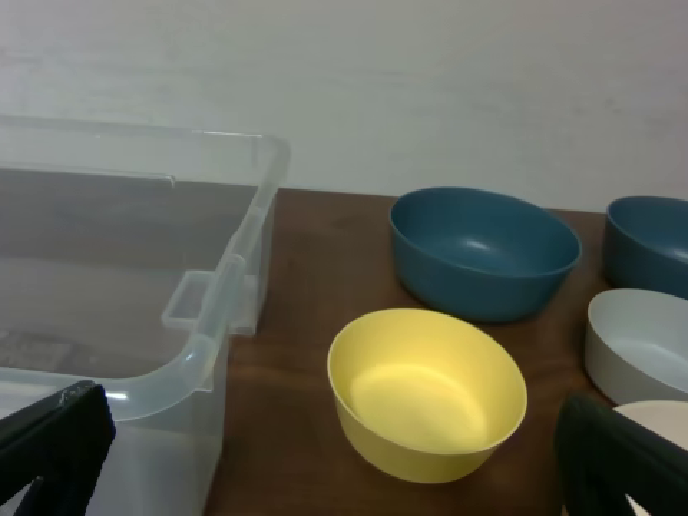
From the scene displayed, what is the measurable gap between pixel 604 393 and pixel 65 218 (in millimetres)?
457

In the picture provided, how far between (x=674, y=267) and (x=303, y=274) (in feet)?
1.038

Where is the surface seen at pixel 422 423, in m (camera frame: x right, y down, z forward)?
(0.050, 0.106, 0.301)

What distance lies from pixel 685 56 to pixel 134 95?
0.631 metres

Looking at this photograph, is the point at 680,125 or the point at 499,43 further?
the point at 680,125

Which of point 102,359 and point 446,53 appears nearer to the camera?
point 102,359

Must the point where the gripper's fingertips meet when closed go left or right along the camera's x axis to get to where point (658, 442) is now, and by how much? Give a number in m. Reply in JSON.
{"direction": "right", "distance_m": 0.052}

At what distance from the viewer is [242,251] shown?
0.214 meters

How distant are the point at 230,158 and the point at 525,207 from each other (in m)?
0.292

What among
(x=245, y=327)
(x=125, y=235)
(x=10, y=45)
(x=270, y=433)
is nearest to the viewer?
(x=270, y=433)

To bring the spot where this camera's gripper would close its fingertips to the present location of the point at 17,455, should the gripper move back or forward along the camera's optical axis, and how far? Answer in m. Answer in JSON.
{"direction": "back", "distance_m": 0.027}

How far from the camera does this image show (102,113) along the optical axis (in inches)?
21.84

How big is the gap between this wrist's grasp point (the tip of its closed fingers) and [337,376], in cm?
20.5

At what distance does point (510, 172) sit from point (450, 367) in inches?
13.92

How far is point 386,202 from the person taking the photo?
23.16 inches

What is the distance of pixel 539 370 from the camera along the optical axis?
351 mm

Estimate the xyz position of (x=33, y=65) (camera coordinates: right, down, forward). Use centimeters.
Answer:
(-36.4, -22.7, 52.6)

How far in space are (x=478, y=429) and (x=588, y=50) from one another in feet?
1.470

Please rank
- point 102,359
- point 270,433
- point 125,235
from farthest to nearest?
point 125,235 > point 102,359 > point 270,433

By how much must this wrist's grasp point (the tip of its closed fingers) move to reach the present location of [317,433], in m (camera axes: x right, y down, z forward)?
(-0.013, 0.074, 0.193)

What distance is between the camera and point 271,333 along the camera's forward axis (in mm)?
363

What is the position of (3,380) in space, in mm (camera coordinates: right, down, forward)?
(-109, 39, 143)

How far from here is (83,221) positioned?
40.3 centimetres

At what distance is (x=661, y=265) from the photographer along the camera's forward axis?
1.321 ft

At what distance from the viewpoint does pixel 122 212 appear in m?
0.397

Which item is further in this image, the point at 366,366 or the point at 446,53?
the point at 446,53

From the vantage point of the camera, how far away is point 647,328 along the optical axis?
0.387 m
